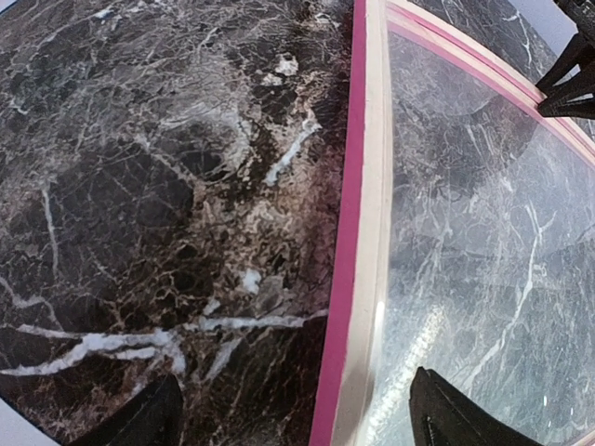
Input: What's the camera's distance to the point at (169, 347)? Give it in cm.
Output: 10.5 centimeters
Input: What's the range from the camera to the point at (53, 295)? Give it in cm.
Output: 9.6 centimeters
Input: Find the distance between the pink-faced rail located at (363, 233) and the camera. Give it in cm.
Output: 12.3 centimeters
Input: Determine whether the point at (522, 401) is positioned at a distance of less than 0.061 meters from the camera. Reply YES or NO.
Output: NO
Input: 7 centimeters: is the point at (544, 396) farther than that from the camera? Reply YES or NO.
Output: YES
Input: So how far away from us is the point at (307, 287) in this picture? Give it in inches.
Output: 5.0 inches
